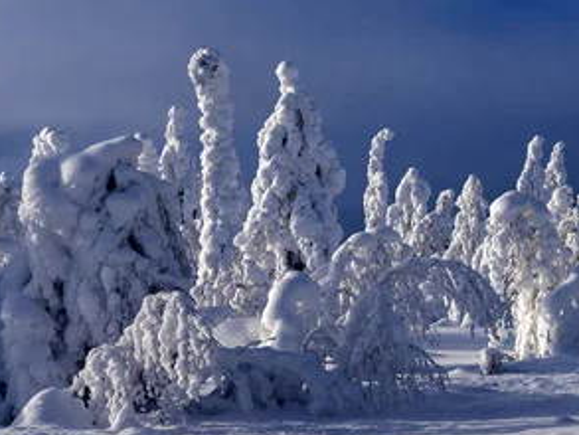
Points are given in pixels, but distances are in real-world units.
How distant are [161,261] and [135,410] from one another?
8.21 ft

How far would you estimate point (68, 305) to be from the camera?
535 inches

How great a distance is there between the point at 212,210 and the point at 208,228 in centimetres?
107

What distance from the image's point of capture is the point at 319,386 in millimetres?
12566

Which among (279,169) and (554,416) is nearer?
(554,416)

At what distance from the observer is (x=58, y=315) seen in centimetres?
1382

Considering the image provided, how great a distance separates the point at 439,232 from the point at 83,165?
1090 inches

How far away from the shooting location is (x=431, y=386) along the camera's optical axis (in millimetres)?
13874

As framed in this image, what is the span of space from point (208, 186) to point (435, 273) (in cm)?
1845

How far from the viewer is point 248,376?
41.9ft

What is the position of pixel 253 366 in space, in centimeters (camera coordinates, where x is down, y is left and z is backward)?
(207, 49, -1285)

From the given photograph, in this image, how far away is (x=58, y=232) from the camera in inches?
529

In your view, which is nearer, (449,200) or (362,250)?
(362,250)

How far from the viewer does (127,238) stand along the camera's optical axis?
1387 centimetres

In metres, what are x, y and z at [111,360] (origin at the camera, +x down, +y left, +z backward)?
(1.78, 2.20, -11.55)

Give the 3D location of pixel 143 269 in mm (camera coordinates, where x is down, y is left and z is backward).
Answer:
(766, 2127, -13577)

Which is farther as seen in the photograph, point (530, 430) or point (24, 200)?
point (24, 200)

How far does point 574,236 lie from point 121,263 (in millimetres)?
19859

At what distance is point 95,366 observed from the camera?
11.7 meters

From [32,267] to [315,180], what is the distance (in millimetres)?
13106

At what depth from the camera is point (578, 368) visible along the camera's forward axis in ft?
55.2

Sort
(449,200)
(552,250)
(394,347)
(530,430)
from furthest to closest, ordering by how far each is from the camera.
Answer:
(449,200) → (552,250) → (394,347) → (530,430)

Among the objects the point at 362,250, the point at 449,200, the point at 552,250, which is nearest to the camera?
the point at 362,250
